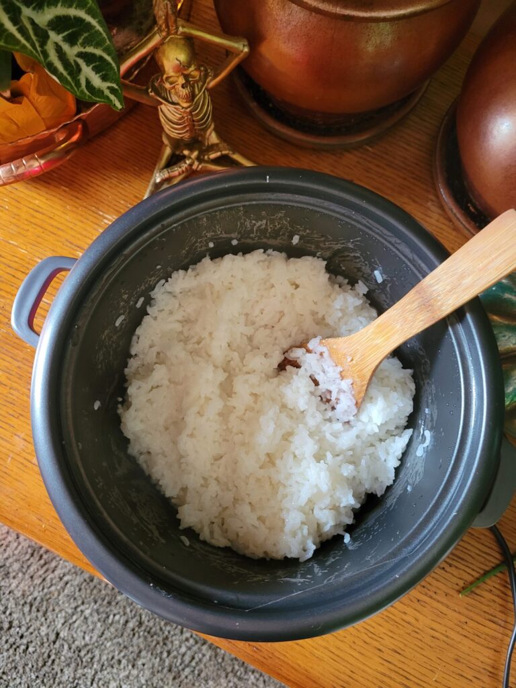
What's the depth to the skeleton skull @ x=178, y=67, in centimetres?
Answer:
50 cm.
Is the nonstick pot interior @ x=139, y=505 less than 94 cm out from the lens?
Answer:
Yes.
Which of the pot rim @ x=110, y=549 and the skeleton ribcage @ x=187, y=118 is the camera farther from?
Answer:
The skeleton ribcage.
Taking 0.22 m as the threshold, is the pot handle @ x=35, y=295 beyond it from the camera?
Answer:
Yes.
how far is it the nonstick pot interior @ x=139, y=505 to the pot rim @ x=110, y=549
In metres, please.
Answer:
0.06 m.
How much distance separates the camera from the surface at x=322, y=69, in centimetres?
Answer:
51 cm.
